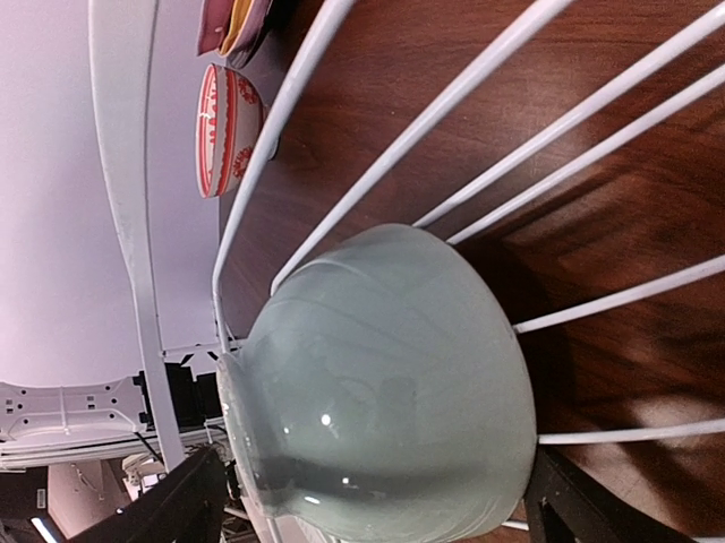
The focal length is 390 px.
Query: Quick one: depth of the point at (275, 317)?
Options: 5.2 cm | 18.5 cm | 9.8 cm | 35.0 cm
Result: 9.8 cm
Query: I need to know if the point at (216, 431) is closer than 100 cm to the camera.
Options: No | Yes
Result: Yes
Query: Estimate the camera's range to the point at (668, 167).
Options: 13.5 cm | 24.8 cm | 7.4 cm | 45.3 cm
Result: 7.4 cm
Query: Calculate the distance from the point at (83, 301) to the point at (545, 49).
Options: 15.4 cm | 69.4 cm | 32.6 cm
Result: 69.4 cm
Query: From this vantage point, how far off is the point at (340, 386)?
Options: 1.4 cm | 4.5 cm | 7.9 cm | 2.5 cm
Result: 7.9 cm
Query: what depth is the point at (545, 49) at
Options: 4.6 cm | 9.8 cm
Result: 9.8 cm
